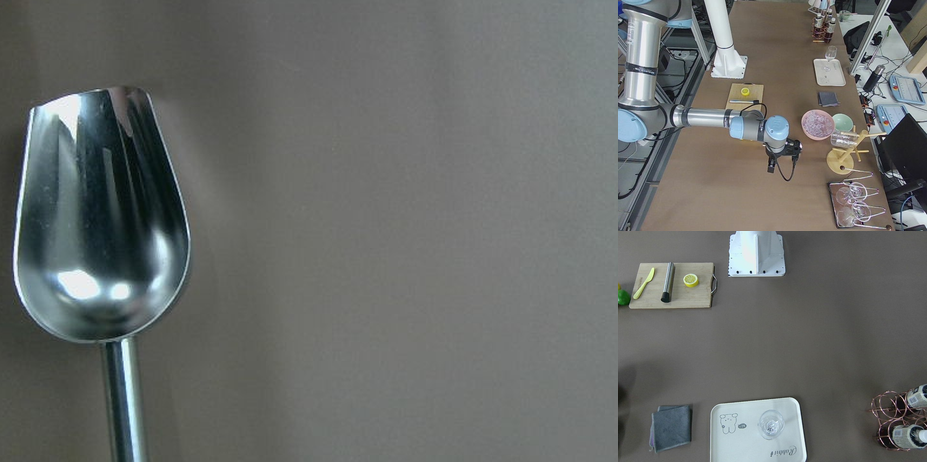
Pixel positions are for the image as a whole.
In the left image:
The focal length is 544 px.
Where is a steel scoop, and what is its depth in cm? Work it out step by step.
Location: (100, 235)
Endpoints: (16, 289), (180, 289)
Size in pixels = 180 − 16 = 164 px
Physical size ≈ 8.6 cm
Depth = focal length × physical size / size in pixels = 544 × 8.6 / 164 = 28.5 cm
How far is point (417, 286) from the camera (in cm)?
33.9
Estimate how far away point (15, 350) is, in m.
0.338
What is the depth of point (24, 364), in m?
0.338
